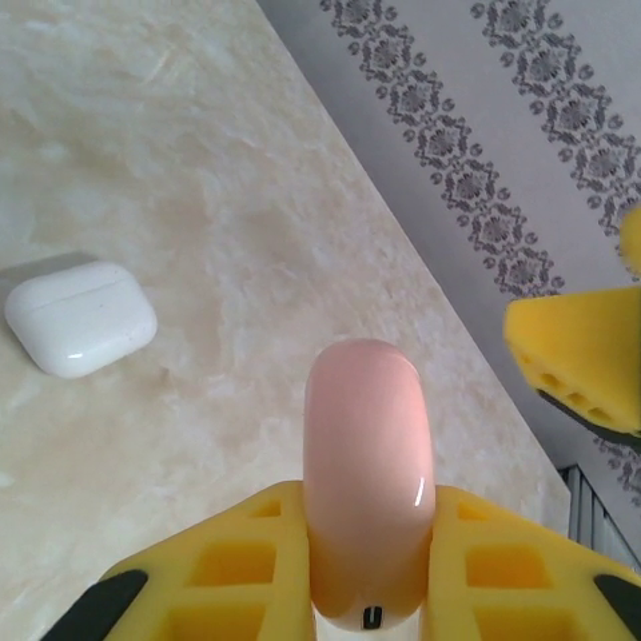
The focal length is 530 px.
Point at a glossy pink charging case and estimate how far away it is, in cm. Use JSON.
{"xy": [363, 466], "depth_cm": 7.5}
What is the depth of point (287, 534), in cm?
7.3
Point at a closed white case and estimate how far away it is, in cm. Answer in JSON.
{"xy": [79, 318], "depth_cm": 21.6}
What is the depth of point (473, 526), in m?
0.075
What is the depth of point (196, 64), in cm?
41.3
